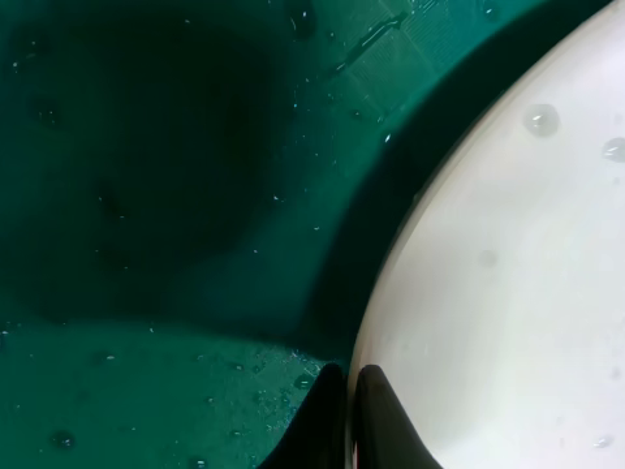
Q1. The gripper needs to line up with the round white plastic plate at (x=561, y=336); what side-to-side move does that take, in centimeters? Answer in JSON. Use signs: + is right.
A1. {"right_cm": 6.0}

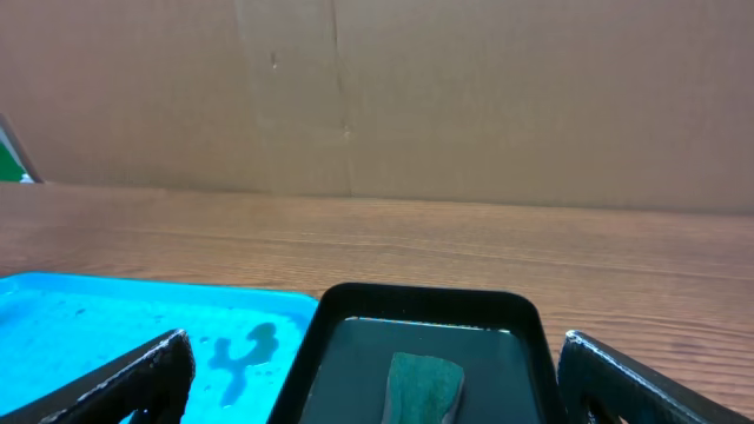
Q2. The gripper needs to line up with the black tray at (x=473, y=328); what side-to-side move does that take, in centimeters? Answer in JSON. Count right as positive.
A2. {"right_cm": 9.0}

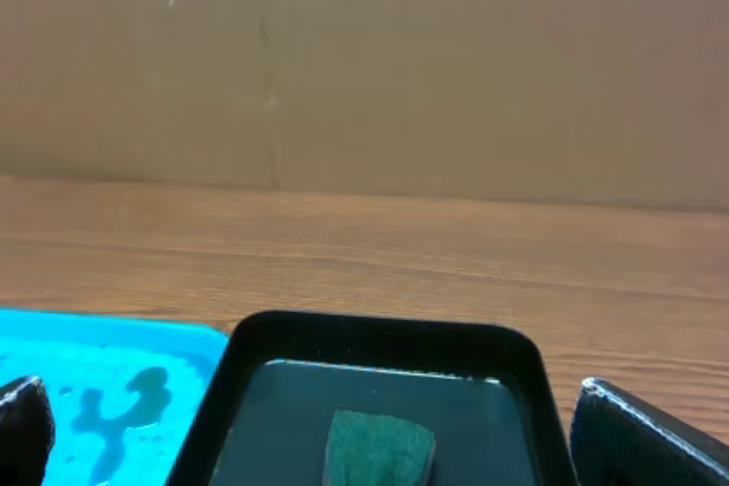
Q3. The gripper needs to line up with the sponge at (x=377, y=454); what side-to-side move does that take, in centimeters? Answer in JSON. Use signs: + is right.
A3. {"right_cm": 3.4}

